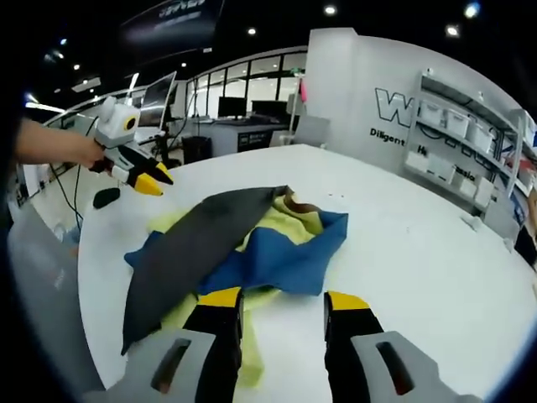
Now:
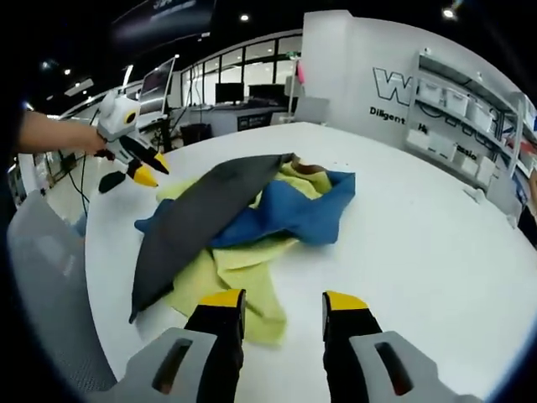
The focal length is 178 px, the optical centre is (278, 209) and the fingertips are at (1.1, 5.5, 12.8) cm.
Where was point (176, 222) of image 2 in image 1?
[165, 258]
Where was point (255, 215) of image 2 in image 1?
[240, 262]
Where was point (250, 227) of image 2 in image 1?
[235, 275]
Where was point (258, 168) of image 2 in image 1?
[250, 203]
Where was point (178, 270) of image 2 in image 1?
[165, 310]
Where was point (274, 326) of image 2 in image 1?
[252, 372]
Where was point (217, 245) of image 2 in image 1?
[202, 292]
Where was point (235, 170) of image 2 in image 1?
[226, 204]
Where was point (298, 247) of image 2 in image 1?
[282, 296]
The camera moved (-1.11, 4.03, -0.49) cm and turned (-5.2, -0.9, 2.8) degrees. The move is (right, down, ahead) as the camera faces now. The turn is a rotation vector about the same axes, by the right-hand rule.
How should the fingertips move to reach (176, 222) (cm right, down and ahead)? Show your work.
Match in image 1: (165, 258)
Lens distortion: too large to triangulate
Depth ≈ 20.9 cm
Right of the camera ≈ -13.6 cm
Down from the camera ≈ 1.7 cm
Offset = (right, down, depth) - fingertips = (-13.6, 1.7, 20.9) - (1.1, 5.5, 12.8) = (-14.7, -3.8, 8.1) cm
Between the fingers? no
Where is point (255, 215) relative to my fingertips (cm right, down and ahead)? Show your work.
Match in image 1: (240, 262)
Lens distortion: too large to triangulate
Depth ≈ 22.5 cm
Right of the camera = (x - centre x) × depth / focal length = (255 - 278) × 22.5 / 178 = -2.9 cm
Down from the camera = (y - centre y) × depth / focal length = (215 - 209) × 22.5 / 178 = 0.8 cm
Offset = (right, down, depth) - fingertips = (-2.9, 0.8, 22.5) - (1.1, 5.5, 12.8) = (-4.0, -4.7, 9.7) cm
Between the fingers? no
